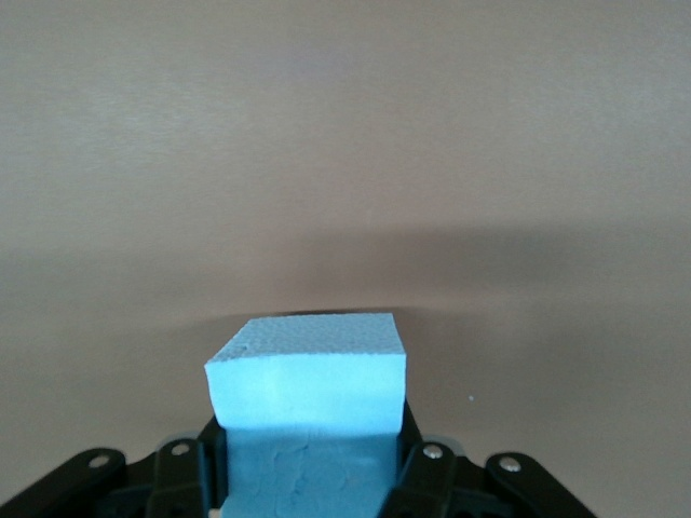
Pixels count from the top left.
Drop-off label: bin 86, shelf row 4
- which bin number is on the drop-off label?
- The label says bin 86.
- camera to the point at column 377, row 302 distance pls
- 202mm.
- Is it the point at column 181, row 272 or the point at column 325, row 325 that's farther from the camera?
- The point at column 181, row 272.
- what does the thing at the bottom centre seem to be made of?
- It looks like foam.
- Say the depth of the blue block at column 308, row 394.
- 123mm.
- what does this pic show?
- A light blue block sits between black gripper fingers in front of a plain greyish-beige surface.
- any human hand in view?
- No, none visible.
